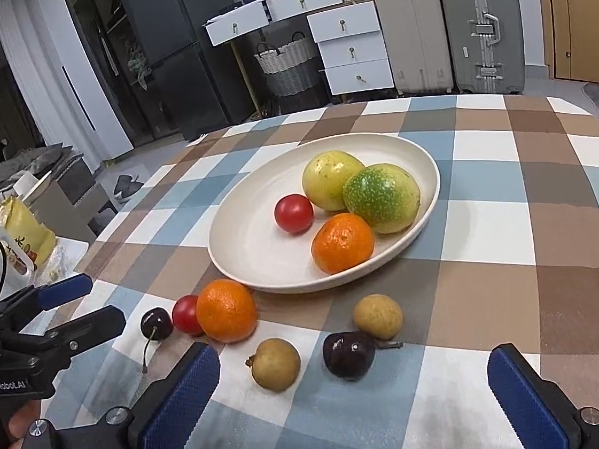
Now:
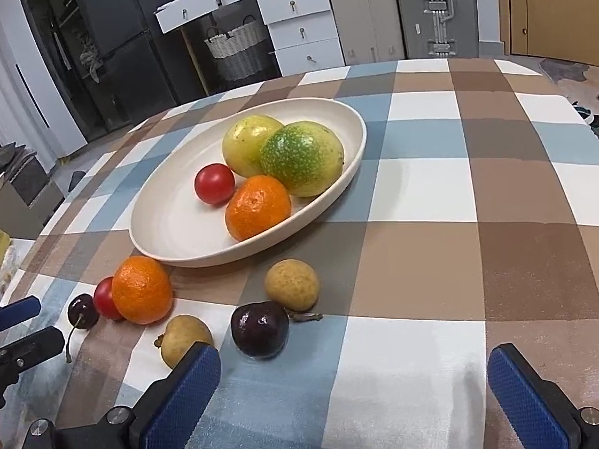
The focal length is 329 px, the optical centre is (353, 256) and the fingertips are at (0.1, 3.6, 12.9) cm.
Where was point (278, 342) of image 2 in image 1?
[365, 366]
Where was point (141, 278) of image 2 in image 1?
[231, 301]
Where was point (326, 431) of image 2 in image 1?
[404, 444]
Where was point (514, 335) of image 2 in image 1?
[563, 367]
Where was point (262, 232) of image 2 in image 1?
[351, 267]
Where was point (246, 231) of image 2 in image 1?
[335, 265]
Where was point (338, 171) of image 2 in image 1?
[416, 213]
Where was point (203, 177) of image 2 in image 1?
[284, 207]
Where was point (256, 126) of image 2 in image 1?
[337, 163]
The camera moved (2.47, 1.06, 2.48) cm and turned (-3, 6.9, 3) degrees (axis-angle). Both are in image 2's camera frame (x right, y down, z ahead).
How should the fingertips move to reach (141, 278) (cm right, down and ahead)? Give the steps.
In image 1: (231, 301)
Lens distortion: too large to triangulate
Depth by eye ~ 16.6 cm
Right of the camera ~ -12.6 cm
Down from the camera ~ 1.3 cm
Offset = (right, down, depth) - fingertips = (-12.6, 1.3, 16.6) - (0.1, 3.6, 12.9) = (-12.7, -2.3, 3.7) cm
Would closing now pinch that exact spot? no
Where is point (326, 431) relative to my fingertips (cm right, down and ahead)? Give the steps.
In image 1: (404, 444)
Lens distortion: too large to triangulate
Depth by eye ~ 12.9 cm
Right of the camera ~ -1.2 cm
Down from the camera ~ 7.7 cm
Offset = (right, down, depth) - fingertips = (-1.2, 7.7, 12.9) - (0.1, 3.6, 12.9) = (-1.3, 4.1, 0.0) cm
Would closing now pinch that exact spot? no
